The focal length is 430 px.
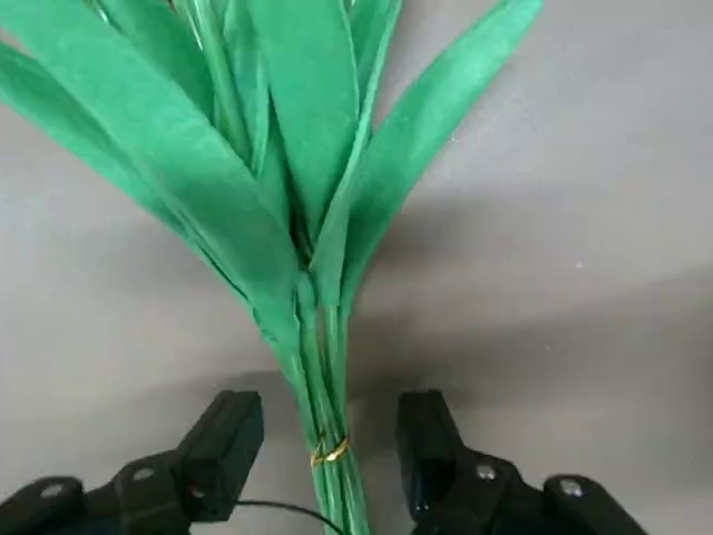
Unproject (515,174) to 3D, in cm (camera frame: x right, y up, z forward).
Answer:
(5.9, 3.7, 16.2)

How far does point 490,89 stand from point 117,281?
0.541 feet

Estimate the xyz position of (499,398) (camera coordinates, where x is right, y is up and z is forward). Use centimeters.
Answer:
(5.8, -5.3, 18.0)

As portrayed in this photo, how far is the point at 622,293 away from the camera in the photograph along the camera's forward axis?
16.9 cm

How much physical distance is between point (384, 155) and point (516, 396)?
0.115 metres

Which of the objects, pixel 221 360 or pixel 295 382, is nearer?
pixel 295 382

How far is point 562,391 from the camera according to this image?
0.585ft

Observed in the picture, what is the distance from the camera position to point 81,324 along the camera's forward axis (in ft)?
0.593

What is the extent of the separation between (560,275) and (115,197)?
17.9 centimetres

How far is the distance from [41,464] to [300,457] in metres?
0.119

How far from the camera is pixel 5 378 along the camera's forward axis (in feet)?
0.613

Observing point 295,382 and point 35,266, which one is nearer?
point 295,382

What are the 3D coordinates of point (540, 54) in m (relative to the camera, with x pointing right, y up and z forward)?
(0.065, 0.078, 0.154)

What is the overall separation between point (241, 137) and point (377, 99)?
6.1 centimetres

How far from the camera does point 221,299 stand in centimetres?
17.6

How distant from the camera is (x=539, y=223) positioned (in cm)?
16.5

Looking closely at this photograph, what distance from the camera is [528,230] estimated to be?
0.544 ft

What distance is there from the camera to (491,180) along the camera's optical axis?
0.534 ft

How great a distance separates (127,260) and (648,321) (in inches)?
8.33

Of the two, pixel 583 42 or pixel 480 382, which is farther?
pixel 480 382

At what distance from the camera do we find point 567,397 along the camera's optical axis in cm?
17.9
